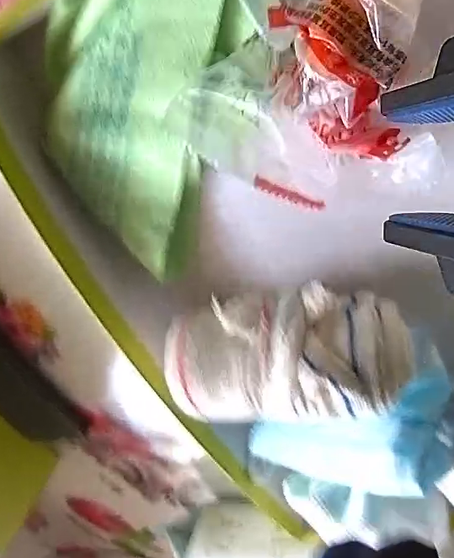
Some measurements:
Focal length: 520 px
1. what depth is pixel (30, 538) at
52.0cm.
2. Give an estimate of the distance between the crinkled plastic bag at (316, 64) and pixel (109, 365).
19.9cm.
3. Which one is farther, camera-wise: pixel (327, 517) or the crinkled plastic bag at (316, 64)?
Pixel (327, 517).
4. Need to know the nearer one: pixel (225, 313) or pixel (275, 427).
Pixel (225, 313).
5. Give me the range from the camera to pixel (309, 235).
17.2cm.
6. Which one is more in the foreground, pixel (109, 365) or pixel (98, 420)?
Pixel (109, 365).
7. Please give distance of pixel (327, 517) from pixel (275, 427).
4.7cm.
